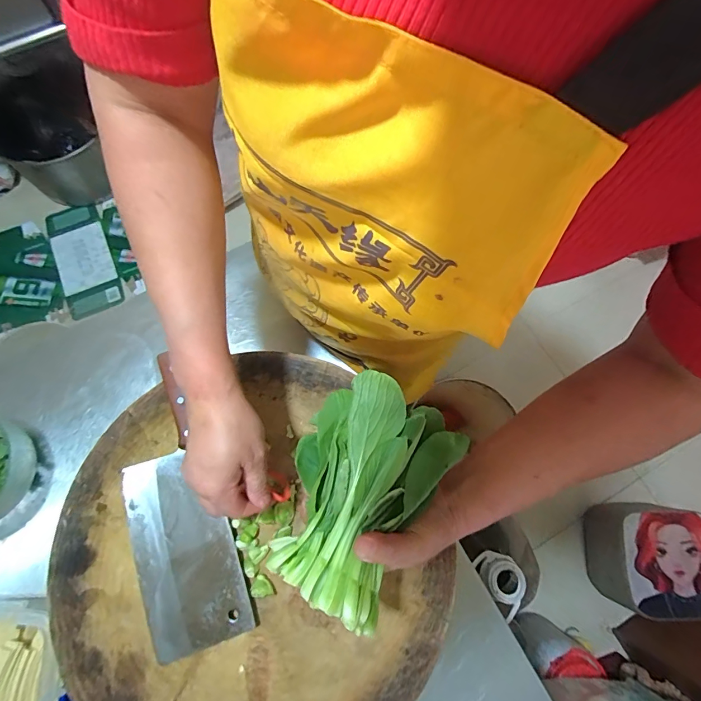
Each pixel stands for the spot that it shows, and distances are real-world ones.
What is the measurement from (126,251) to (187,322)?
1.432 meters

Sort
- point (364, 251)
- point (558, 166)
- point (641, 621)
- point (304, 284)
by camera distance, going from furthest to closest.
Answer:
point (641, 621) → point (304, 284) → point (364, 251) → point (558, 166)

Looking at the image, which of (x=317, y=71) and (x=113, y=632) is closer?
(x=317, y=71)

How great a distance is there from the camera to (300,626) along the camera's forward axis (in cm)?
38.6

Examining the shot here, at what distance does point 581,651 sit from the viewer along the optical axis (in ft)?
3.050

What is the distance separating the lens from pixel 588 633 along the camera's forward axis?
3.669 ft

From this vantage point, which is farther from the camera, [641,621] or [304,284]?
[641,621]

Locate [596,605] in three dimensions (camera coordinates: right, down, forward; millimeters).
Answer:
(733, 760, 1151)

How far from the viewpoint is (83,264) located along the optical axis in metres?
1.476

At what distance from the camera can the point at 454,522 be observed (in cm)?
31.6

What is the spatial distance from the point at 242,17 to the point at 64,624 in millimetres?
525

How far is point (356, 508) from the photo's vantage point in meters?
0.290

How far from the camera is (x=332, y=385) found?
0.453m

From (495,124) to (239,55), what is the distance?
4.53 inches

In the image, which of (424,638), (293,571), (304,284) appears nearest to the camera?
(293,571)

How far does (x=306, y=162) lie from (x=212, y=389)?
0.186 meters

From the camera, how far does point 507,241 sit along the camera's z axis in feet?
0.616

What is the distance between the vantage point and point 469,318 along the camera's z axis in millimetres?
241

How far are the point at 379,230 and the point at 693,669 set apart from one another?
1477 mm

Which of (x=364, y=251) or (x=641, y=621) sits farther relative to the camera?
(x=641, y=621)

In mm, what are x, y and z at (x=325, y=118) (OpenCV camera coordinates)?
(-12, -107, 179)

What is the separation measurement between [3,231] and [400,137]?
1944 millimetres

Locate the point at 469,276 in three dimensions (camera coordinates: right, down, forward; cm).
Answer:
(6.5, -4.0, 21.2)
